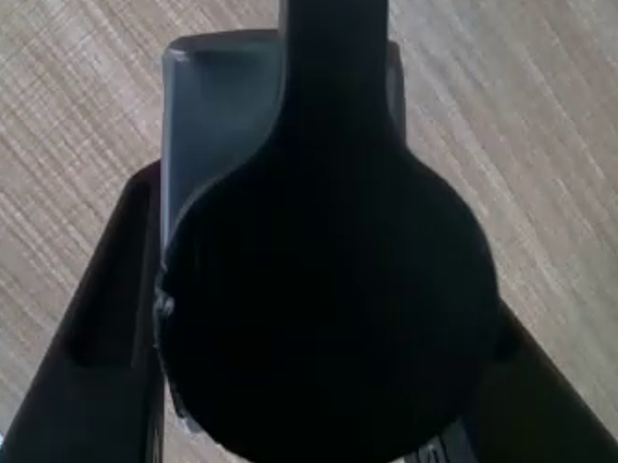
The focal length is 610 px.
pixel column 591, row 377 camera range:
218 mm.
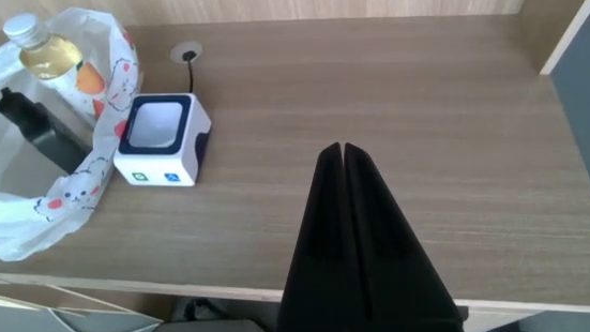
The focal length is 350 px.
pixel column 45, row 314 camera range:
1162 mm.
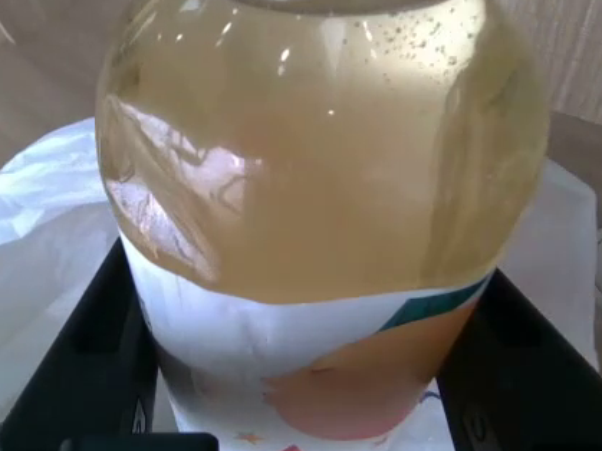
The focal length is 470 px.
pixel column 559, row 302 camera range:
215 mm.
